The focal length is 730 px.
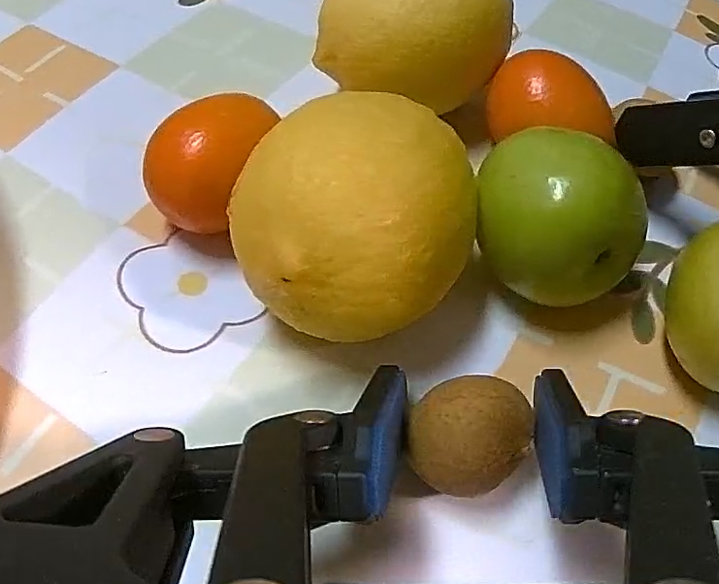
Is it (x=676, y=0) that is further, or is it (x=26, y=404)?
(x=676, y=0)

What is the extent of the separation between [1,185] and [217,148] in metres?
0.082

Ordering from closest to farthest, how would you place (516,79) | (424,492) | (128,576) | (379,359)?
(128,576) < (424,492) < (379,359) < (516,79)

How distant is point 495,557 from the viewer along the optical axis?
15.5 cm

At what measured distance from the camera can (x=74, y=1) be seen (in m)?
0.269

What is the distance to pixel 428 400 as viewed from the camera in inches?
5.70

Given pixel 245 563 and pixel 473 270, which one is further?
pixel 473 270

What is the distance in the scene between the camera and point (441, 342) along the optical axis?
0.621ft

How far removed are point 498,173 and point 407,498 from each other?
3.24 inches

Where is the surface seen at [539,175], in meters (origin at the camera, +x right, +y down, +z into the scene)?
(0.044, -0.028, 0.172)

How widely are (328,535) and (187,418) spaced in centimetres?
4.4

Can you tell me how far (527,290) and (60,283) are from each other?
126 millimetres

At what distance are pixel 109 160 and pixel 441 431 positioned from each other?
14.1 centimetres

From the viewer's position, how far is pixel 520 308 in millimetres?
197

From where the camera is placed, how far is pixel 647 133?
192 millimetres

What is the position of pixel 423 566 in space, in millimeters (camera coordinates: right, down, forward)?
(13, 61, 154)

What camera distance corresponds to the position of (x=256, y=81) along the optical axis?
0.804ft

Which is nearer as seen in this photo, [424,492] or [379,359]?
[424,492]

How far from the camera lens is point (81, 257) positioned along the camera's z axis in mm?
195

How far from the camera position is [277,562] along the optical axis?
74 mm

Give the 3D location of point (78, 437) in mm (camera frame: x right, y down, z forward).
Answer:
(-68, 36, 164)

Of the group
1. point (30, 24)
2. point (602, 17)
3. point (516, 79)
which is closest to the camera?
point (516, 79)

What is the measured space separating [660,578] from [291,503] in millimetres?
44
